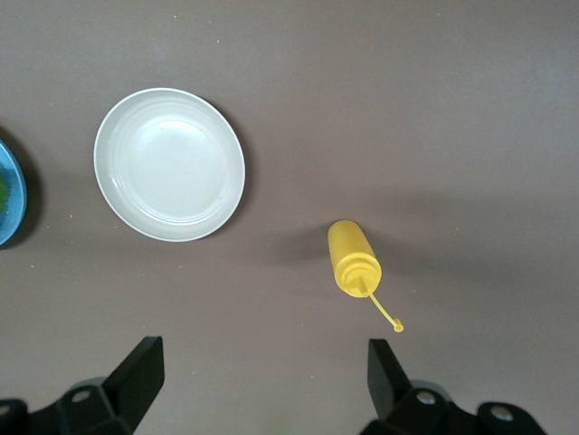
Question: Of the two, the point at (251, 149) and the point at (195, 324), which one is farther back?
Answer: point at (195, 324)

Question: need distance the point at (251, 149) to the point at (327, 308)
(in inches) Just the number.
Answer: 10.1

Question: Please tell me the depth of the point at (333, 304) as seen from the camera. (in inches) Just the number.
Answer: 20.5

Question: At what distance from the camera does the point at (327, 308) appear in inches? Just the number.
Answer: 20.6

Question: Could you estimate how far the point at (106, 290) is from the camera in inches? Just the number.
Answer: 21.0

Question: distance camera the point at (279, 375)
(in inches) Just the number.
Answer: 22.0

